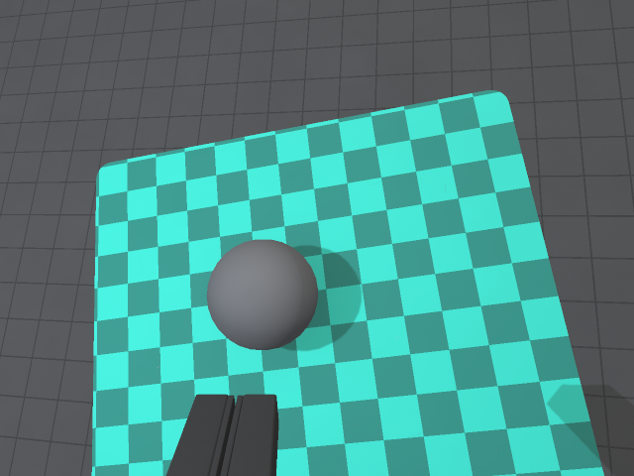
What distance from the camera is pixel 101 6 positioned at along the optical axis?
0.392 metres

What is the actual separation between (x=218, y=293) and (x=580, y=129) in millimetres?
256

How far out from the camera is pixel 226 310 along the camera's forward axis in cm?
24.2

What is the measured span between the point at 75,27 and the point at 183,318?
28.2cm

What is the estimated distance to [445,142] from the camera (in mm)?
309

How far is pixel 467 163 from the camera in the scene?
303 millimetres

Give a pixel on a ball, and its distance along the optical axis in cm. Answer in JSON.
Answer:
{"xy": [262, 295], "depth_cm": 23.7}

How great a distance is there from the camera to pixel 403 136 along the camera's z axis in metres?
0.315

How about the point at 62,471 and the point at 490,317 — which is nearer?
the point at 490,317

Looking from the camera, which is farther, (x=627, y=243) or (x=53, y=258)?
(x=53, y=258)

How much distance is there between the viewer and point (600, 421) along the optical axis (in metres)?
0.254

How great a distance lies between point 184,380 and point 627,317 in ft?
0.921

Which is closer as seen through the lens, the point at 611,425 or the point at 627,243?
the point at 611,425

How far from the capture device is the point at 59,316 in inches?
12.88

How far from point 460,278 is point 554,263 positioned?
58 millimetres

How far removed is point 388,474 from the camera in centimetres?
26.6

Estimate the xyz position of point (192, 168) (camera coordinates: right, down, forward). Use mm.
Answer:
(-95, -53, 338)

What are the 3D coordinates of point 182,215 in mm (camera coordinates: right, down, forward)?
(-100, -17, 330)
